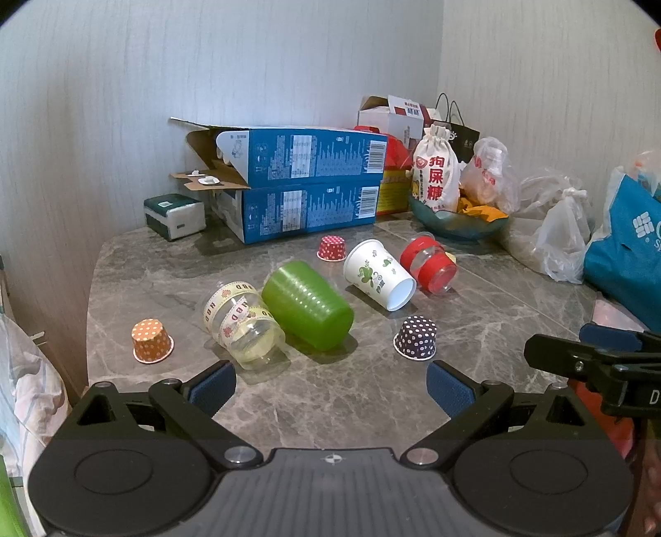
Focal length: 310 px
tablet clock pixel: Not in frame.
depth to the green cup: 0.306 meters.
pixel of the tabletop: x=338, y=397
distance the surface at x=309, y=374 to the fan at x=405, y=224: No fan visible.
